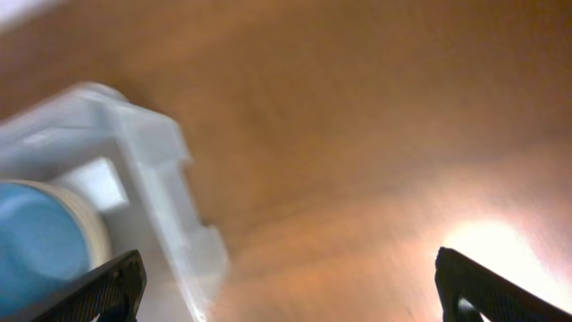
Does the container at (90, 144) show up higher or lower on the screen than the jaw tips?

higher

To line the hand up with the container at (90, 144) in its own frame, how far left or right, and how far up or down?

28.6 centimeters to the left, 8.4 centimeters down

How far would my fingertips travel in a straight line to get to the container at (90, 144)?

43.7 centimeters

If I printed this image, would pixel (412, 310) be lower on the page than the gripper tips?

yes

